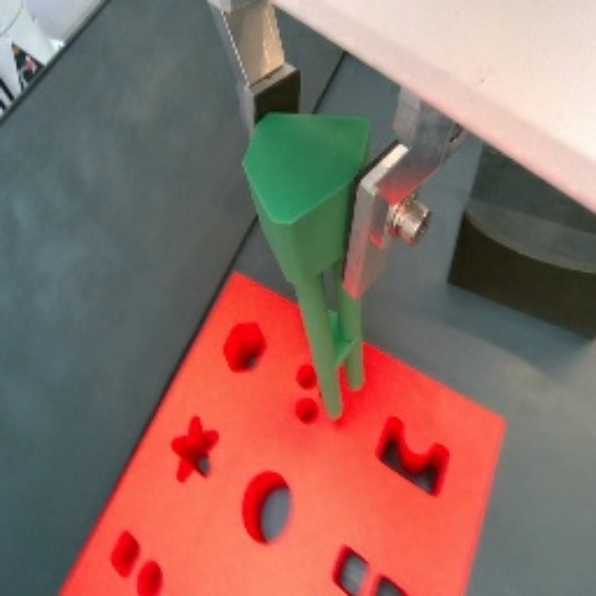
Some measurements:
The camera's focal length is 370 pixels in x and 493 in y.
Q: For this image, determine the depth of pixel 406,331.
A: about 0.331 meters
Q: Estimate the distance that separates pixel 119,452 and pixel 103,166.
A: about 0.197 meters
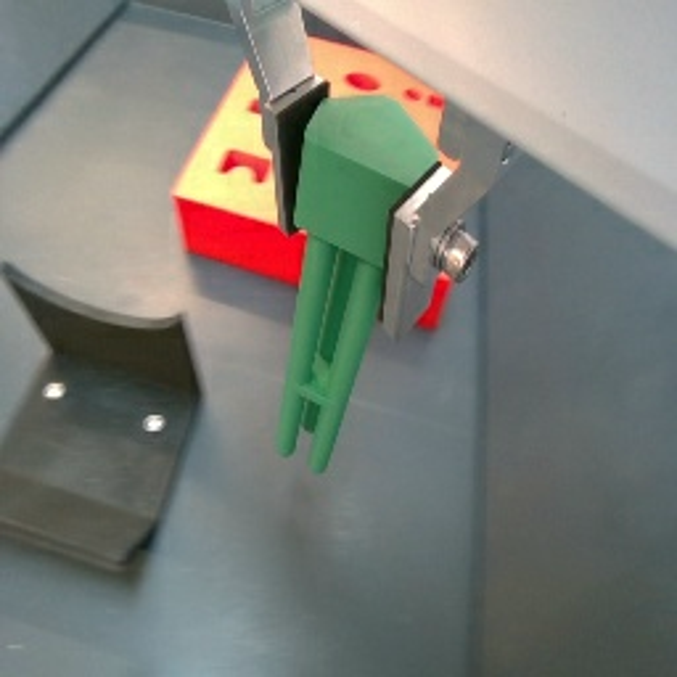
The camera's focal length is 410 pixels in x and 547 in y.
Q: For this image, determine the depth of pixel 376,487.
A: about 0.288 meters
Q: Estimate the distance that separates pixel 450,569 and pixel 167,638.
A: about 0.176 meters
